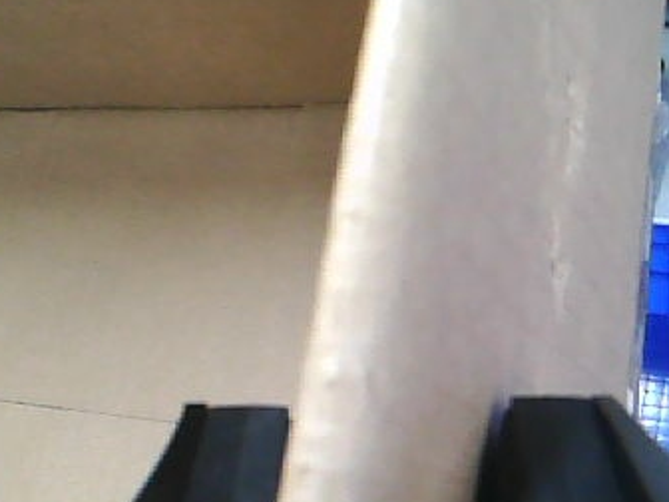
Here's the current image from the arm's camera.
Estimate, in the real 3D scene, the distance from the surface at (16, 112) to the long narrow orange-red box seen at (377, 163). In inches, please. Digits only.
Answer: not in this picture
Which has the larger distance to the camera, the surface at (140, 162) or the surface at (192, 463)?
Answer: surface at (140, 162)
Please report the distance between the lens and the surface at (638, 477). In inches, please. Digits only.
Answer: 3.6
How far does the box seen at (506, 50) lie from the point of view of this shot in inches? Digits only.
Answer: 4.4
